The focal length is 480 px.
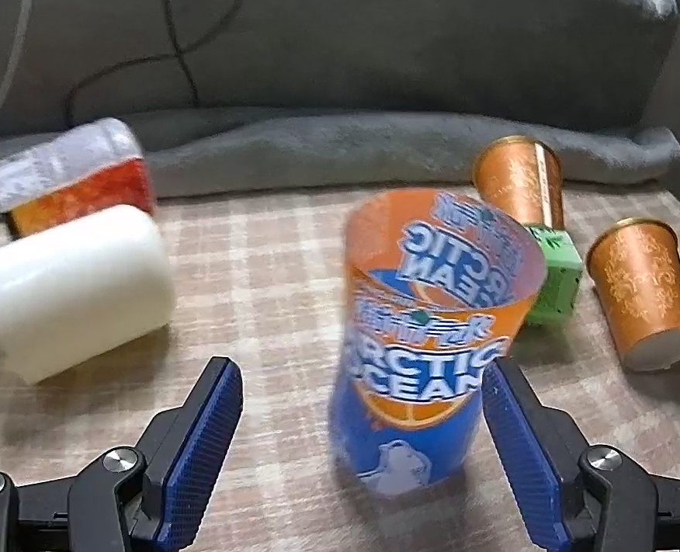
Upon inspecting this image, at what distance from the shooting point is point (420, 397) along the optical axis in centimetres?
14.9

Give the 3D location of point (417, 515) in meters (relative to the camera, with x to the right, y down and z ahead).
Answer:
(0.034, 0.111, 0.199)

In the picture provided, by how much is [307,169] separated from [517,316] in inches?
10.25

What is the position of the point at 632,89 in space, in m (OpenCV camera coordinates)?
(0.325, -0.203, 0.429)

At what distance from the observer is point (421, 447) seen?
16.8 centimetres

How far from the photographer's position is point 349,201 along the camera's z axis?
371 millimetres

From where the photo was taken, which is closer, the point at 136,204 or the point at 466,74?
the point at 136,204

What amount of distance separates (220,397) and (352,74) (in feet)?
1.073

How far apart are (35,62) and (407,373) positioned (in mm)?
354

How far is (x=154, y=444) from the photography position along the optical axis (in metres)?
0.083

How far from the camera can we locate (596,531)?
61 millimetres

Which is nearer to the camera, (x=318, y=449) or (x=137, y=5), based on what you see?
(x=318, y=449)

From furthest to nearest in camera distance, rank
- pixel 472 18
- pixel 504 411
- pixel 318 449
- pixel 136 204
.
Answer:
pixel 472 18, pixel 136 204, pixel 318 449, pixel 504 411

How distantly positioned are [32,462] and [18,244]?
10.9 cm

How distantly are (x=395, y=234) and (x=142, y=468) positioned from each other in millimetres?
118

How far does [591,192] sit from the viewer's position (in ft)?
1.365

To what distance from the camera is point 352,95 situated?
0.380 metres

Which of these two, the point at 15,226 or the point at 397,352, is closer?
the point at 397,352

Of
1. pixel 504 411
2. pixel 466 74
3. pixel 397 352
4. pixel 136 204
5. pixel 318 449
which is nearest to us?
pixel 504 411

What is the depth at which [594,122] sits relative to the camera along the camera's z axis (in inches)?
17.81

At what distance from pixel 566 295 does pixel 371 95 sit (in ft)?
0.768

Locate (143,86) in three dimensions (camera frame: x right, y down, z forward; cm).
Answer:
(-15.6, -14.5, 33.0)

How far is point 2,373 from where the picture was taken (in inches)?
8.74
